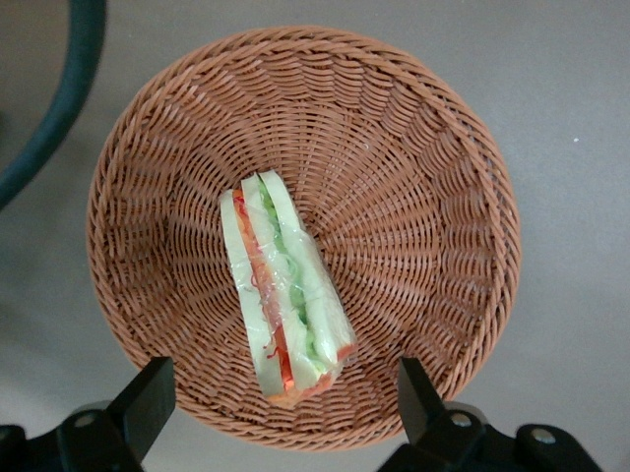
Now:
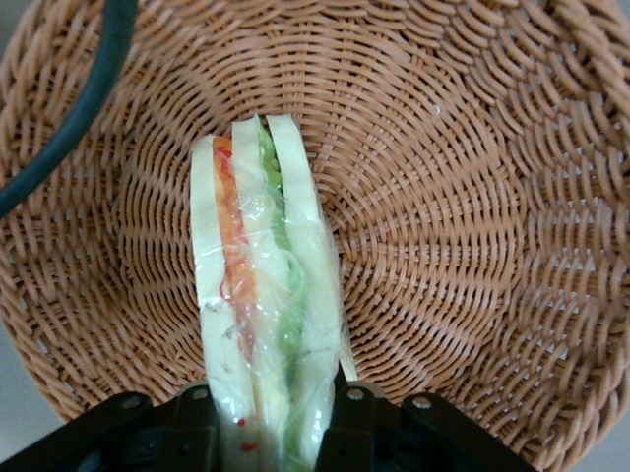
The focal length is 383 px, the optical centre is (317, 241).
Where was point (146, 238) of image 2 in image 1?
[192, 263]
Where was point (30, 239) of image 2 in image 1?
[121, 275]
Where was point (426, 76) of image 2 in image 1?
[355, 127]
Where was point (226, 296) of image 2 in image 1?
[255, 283]
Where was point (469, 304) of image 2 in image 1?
[413, 268]
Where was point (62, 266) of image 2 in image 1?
[142, 291]
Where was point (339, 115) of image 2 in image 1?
[304, 161]
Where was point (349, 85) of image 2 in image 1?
[308, 141]
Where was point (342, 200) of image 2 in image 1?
[316, 214]
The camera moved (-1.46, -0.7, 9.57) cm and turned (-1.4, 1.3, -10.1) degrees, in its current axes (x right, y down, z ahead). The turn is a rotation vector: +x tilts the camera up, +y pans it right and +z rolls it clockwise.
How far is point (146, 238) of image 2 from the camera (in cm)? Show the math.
Match in image 1: (192, 263)
Lens distortion: small
With the camera's turn undone = (192, 263) rotated by (1.4, -1.3, 10.1) degrees = (181, 231)
Parallax in x = 181 - 146 = 35 px
Pixels from centre = 181 - 317 = -136 px
Depth = (focal length * move right - pixels from centre * move ahead) / parallax = (383 * (-1.46) - (-136) * 9.57) / 35 = (-559.18 - (-1301.52)) / 35 = 742.34 / 35 = 21.2 cm
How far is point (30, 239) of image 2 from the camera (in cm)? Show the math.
Match in image 1: (121, 275)
Lens distortion: small
With the camera's turn undone = (121, 275) rotated by (1.4, -1.3, 10.1) degrees = (108, 230)
Parallax in x = 108 - 30 = 78 px
Pixels from centre = 108 - 317 = -209 px
Depth = (focal length * move right - pixels from centre * move ahead) / parallax = (383 * (-1.46) - (-209) * 9.57) / 78 = (-559.18 - (-2000.13)) / 78 = 1440.95 / 78 = 18.5 cm
